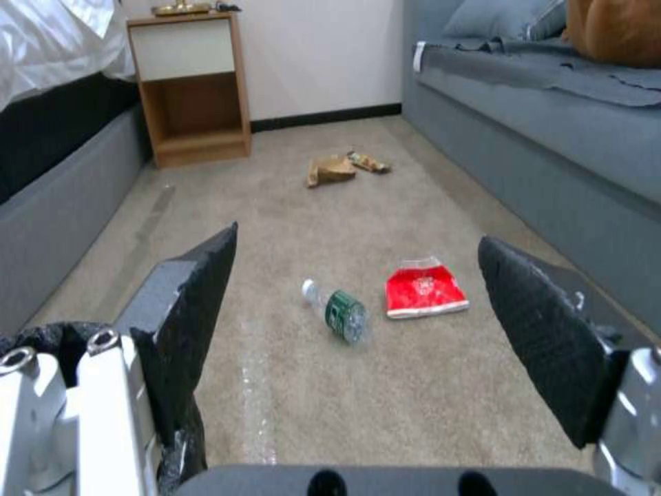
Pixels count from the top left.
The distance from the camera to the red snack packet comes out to 27.9 inches.
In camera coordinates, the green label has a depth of 25.1 inches.
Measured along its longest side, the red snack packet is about 6.1 inches.
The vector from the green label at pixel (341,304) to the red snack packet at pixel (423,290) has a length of 7.4 inches.
